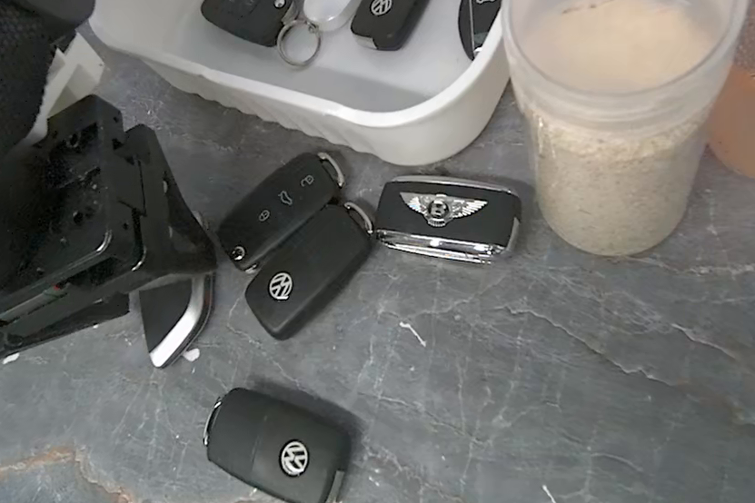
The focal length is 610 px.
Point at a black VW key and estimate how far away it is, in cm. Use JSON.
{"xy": [300, 278], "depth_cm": 28.9}
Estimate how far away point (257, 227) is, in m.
0.307
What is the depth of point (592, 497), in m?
0.230
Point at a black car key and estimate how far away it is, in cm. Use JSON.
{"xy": [276, 444], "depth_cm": 25.9}
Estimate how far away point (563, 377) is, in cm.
25.0
